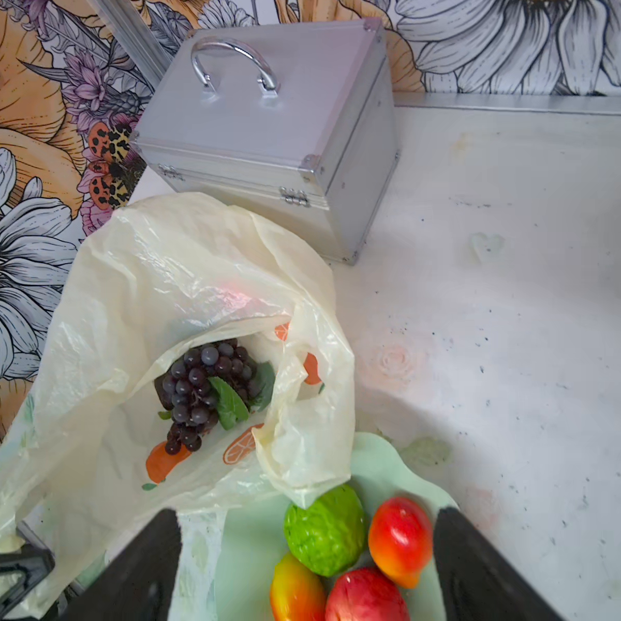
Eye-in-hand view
Were the pale-yellow plastic bag at <190, 272> exchanged with an item placed at the very middle of the picture, in which direction, left or right, would the pale-yellow plastic bag at <190, 272> be carried?
Answer: Right
Seen from the camera, would moving leftward make the gripper's sideways miss of the red apple at <366, 598> worse?
Answer: Yes
Sliding the pale-yellow plastic bag at <190, 272> straight sideways out of the frame, which way is the shorter trip, left or right?
Answer: Left
